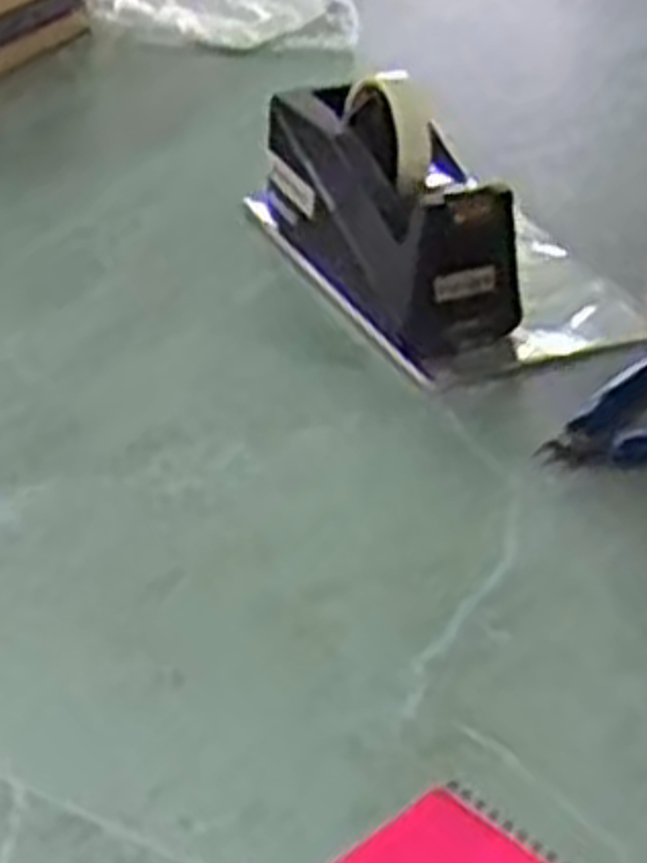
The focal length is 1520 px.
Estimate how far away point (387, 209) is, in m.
0.851
